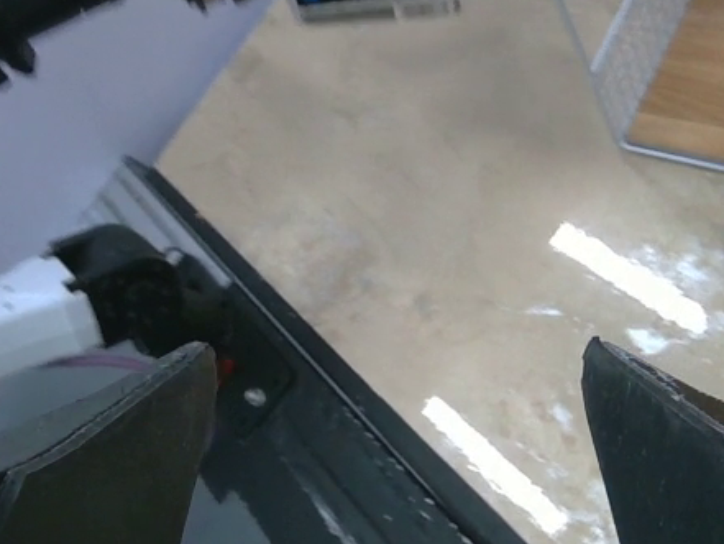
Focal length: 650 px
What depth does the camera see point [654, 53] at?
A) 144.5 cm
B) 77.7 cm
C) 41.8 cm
C
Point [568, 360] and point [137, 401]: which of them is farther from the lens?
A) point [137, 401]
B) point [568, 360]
B
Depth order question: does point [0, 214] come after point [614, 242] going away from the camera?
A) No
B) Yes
B
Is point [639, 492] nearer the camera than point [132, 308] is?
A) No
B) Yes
B
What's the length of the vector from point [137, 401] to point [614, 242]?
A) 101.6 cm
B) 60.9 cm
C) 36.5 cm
C
